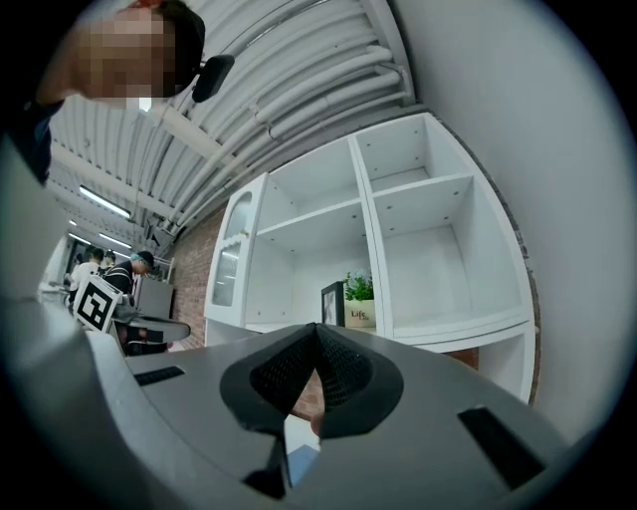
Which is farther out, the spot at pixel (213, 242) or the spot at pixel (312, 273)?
When the spot at pixel (213, 242) and the spot at pixel (312, 273) are compared by camera distance, the farther is the spot at pixel (213, 242).
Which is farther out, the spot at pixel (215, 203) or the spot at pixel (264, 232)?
When the spot at pixel (215, 203) and the spot at pixel (264, 232) are compared by camera distance, the farther is the spot at pixel (215, 203).
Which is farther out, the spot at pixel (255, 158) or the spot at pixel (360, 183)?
When the spot at pixel (255, 158) and the spot at pixel (360, 183) are compared by camera distance, the farther is the spot at pixel (255, 158).
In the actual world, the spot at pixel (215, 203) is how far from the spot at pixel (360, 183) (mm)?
A straight line from the spot at pixel (215, 203) to the spot at pixel (360, 183) would be 2070 millimeters long.
